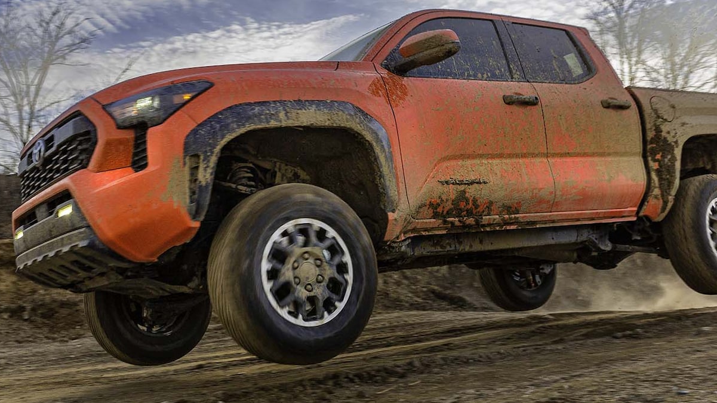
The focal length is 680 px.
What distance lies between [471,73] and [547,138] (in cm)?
65

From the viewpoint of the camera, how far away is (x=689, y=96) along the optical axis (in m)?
5.47

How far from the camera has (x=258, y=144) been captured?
361 centimetres

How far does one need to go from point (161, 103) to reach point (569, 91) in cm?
284

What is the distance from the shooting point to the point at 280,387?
127 inches

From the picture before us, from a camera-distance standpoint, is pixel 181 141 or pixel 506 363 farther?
pixel 506 363

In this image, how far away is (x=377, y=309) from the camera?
10.0m

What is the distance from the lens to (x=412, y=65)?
3.79 m

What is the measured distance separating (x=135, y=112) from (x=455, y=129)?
70.3 inches

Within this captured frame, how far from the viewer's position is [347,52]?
429 centimetres

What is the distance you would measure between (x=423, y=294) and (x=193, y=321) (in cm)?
645

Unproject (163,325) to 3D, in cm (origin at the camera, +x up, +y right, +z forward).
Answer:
(-83, -132, 453)

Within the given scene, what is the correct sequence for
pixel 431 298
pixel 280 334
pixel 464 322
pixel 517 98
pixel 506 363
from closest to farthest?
pixel 280 334, pixel 506 363, pixel 517 98, pixel 464 322, pixel 431 298

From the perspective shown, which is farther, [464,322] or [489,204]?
[464,322]

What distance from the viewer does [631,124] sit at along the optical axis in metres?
4.93

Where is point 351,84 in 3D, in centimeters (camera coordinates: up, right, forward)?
(62, -4, 359)

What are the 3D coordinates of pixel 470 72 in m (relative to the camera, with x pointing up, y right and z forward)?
(0.80, 0.68, 4.23)

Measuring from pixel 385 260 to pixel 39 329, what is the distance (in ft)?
20.5

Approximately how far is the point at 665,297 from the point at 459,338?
9762 mm

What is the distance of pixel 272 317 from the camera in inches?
115

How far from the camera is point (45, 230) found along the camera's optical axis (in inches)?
126

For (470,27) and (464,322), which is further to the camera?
(464,322)

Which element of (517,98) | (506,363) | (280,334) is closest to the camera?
(280,334)
